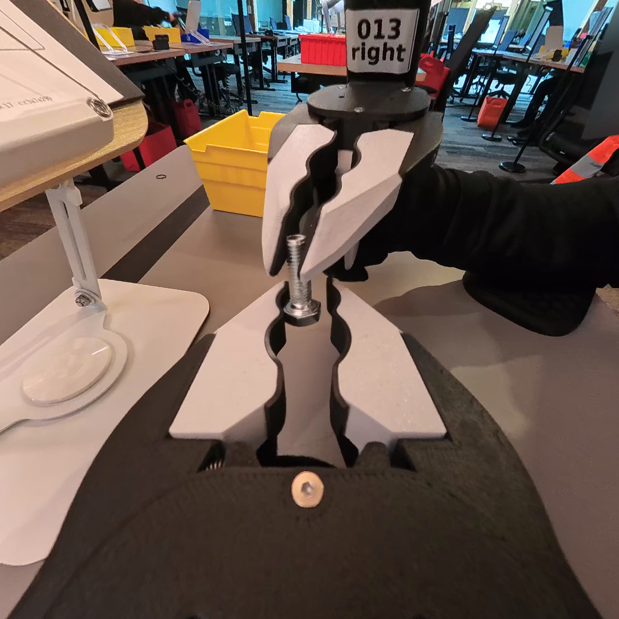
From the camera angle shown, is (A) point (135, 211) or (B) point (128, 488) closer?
(B) point (128, 488)

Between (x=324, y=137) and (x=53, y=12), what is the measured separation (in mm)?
224

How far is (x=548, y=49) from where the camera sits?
114.25 inches

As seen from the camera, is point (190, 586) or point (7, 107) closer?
point (190, 586)

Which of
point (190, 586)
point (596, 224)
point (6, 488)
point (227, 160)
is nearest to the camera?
point (190, 586)

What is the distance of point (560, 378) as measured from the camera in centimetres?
24.9

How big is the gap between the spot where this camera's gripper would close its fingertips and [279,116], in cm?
48.8

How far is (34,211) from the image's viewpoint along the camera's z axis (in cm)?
172.0

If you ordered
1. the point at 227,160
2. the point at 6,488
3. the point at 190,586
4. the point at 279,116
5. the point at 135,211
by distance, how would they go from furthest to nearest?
the point at 279,116
the point at 135,211
the point at 227,160
the point at 6,488
the point at 190,586

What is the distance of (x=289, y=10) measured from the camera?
499.3cm

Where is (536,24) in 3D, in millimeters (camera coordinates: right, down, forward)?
(3434, -4295, 3921)

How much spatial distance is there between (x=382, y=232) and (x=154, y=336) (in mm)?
234

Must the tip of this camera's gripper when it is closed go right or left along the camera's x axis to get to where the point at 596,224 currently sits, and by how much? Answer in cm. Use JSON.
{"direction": "right", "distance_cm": 27.4}

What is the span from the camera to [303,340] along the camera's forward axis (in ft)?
0.871

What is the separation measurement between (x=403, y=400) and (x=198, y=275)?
1.018 feet

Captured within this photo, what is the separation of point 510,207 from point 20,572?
1.432ft

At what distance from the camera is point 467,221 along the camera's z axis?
0.233m

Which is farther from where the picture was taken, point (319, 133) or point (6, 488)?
point (6, 488)

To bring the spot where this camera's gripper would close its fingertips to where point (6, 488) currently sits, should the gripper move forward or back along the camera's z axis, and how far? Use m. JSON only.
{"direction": "forward", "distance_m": 0.019}

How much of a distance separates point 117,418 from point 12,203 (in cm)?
15.6

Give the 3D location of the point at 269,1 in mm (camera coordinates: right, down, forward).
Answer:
(-761, -5791, 4887)

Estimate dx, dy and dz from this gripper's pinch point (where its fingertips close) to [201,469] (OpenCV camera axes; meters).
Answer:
(-0.023, 0.050, -0.095)

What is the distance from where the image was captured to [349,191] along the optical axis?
0.346 ft

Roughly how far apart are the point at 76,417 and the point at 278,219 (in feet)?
0.751

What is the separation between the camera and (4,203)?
12.9 centimetres

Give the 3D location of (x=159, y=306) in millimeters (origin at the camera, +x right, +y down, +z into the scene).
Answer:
(-163, -3, 283)

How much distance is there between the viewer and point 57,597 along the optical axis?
0.133 feet
